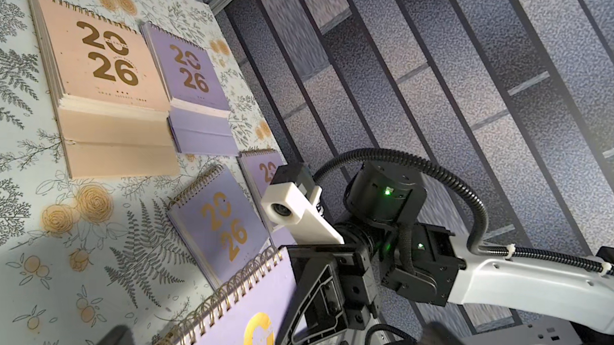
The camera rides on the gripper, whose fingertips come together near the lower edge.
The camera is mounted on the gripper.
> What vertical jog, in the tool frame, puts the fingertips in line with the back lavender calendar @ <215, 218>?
Go 8.6 in down.
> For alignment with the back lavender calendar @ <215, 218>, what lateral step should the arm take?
It's 3.2 in to the left.
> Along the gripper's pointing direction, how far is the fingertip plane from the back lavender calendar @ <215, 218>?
Estimated 12.7 in.
